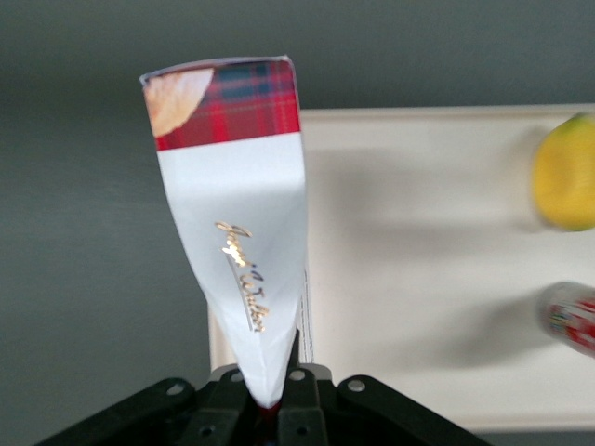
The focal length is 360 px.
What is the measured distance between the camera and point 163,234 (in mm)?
286

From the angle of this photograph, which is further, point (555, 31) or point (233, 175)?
point (555, 31)

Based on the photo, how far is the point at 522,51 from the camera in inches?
10.83

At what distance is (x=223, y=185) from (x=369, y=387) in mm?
73

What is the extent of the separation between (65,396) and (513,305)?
0.378 metres

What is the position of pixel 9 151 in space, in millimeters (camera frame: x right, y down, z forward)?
(-227, -59, 280)

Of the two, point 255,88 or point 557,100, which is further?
point 557,100

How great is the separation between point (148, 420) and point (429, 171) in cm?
25.2

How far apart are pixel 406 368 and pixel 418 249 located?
0.100 metres

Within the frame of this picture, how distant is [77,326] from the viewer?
0.963ft

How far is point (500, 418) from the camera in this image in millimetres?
303

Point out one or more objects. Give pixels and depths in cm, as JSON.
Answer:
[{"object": "red cookie box", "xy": [237, 223], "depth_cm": 9.9}]

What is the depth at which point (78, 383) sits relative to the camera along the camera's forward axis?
299mm

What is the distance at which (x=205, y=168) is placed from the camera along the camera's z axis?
0.097m

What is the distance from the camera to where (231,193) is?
0.322ft

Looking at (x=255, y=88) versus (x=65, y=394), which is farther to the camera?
(x=65, y=394)

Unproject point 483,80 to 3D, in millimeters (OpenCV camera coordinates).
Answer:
(142, -114, 277)

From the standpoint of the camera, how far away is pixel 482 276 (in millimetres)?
289
